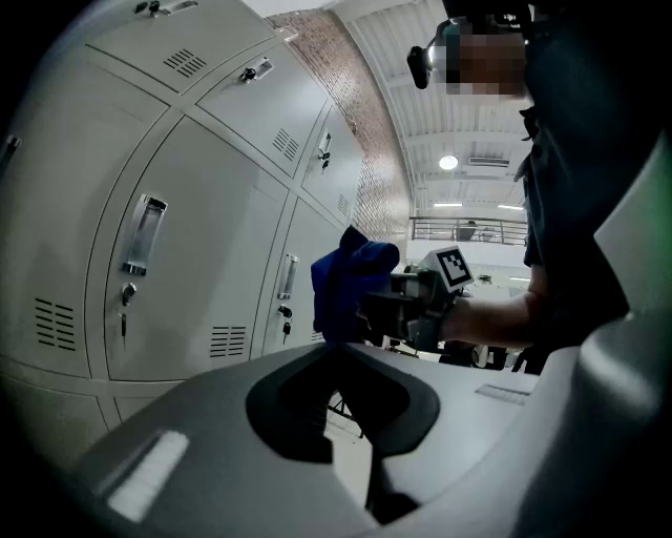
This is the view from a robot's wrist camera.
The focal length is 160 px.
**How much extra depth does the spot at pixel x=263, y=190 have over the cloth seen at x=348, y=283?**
0.11 m

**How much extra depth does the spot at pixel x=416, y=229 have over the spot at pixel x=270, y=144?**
4.40 m

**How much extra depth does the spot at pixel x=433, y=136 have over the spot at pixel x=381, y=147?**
0.73 m

